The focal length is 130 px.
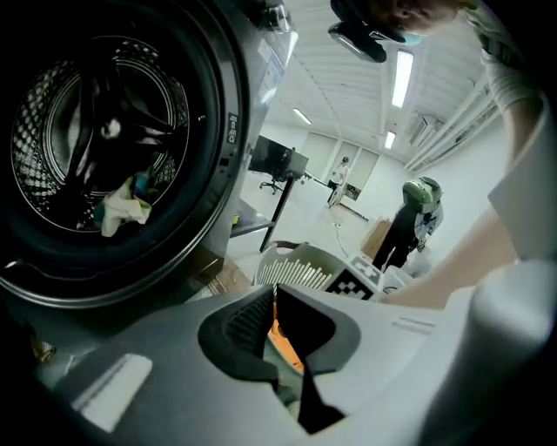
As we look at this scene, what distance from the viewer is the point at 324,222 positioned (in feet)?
8.123

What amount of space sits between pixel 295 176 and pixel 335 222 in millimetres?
2288

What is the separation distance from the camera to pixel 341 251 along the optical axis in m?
1.744

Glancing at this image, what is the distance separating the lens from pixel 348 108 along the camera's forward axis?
2.460m

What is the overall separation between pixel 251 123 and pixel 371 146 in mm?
5520

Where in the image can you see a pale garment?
[121, 206]

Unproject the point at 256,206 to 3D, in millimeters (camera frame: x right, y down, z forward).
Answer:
(-320, -241, 2104)

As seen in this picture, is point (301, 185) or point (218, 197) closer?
point (218, 197)

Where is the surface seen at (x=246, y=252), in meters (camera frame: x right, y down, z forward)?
(-0.255, 0.274, 1.110)

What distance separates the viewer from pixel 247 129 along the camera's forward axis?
226 mm

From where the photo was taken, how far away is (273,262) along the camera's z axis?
0.359 m

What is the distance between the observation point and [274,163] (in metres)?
0.590

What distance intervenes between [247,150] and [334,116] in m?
4.549

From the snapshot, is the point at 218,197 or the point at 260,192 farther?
the point at 260,192

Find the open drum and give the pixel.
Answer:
[95,131]

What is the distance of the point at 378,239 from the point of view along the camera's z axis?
5.788ft

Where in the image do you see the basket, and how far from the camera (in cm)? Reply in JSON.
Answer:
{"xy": [305, 266], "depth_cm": 41.1}

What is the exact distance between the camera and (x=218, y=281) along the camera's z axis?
484 millimetres

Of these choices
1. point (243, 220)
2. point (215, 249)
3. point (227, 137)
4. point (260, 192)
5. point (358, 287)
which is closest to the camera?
point (358, 287)

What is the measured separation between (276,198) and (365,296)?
2.705 metres
